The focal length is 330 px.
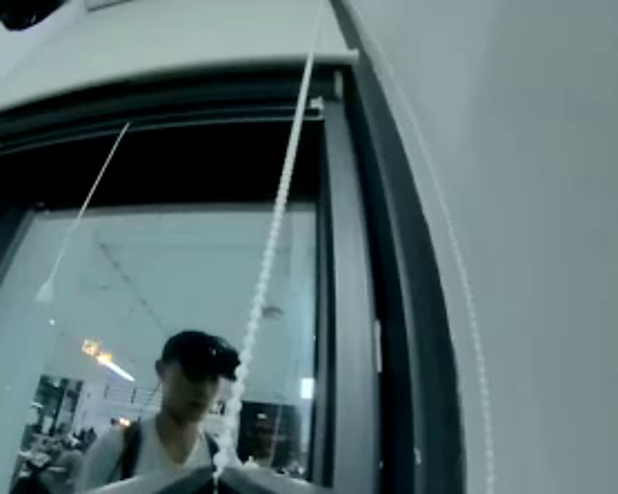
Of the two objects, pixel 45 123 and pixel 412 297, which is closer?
pixel 412 297

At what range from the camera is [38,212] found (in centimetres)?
57.8

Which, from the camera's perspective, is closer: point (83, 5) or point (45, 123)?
point (45, 123)

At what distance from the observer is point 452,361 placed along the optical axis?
9.23 inches

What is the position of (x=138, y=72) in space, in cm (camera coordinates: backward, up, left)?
(-46.8, 29.0, 25.4)

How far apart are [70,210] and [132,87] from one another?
298 millimetres

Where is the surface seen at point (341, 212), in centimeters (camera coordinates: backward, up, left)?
(-36.6, 3.7, -3.4)

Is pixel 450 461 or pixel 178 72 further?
pixel 178 72

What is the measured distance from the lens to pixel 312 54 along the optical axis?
476mm

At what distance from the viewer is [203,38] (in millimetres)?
550

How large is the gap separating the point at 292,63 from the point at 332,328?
396mm

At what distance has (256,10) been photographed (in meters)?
0.665

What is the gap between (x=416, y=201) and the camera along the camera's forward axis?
12.98 inches

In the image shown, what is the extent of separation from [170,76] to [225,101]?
0.331 feet

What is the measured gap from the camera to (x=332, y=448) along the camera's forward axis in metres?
0.228

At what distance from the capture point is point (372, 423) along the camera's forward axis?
0.239 metres

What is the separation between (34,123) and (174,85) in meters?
0.273
